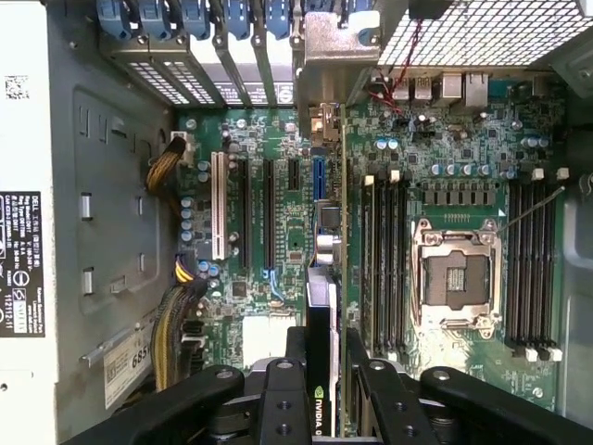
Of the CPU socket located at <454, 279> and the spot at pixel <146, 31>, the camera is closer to the spot at pixel <146, 31>.
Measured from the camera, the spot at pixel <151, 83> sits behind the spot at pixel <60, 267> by 72 millimetres.
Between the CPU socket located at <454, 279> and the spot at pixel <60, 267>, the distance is 278 millimetres.
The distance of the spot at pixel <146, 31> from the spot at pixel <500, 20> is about 186 millimetres.
